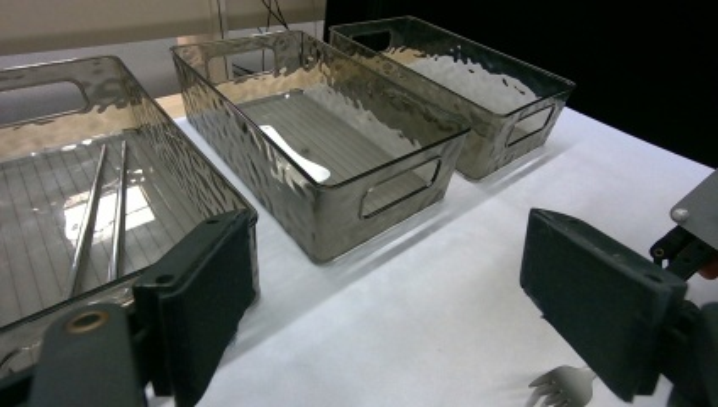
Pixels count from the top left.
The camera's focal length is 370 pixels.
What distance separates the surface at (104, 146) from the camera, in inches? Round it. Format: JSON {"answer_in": 14}
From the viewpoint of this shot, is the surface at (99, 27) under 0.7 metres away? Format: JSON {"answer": false}
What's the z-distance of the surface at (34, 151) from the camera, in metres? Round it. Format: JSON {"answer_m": 0.33}
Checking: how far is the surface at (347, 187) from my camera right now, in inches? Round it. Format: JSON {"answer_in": 9}
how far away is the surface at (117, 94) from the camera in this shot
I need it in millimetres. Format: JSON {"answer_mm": 347}
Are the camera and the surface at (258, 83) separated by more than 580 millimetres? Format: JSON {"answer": false}
